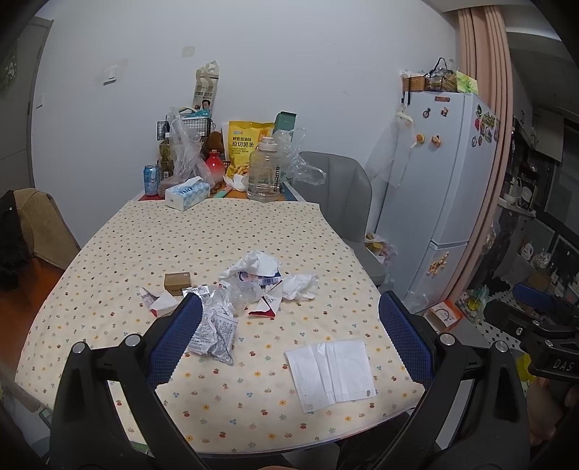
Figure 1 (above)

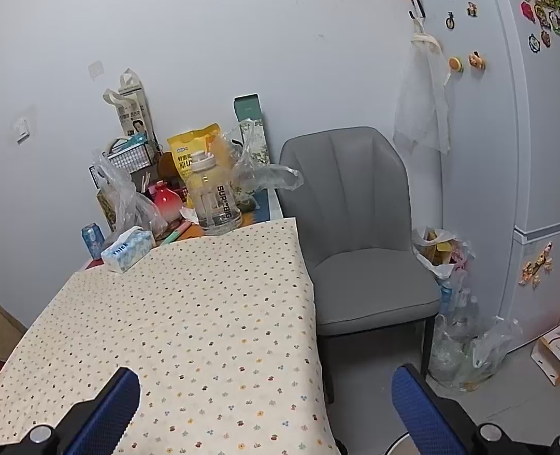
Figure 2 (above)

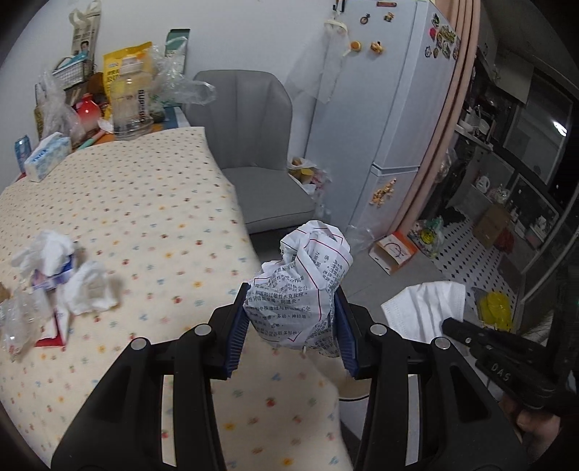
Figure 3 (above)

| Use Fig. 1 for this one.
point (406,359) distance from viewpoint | 2.9 inches |
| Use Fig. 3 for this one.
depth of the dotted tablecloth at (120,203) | 10.2 inches |
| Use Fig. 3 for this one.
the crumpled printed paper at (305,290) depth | 3.6 inches |
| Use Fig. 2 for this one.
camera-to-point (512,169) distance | 32.0 inches |
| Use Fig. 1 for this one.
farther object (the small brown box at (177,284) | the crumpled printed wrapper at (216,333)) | The small brown box |
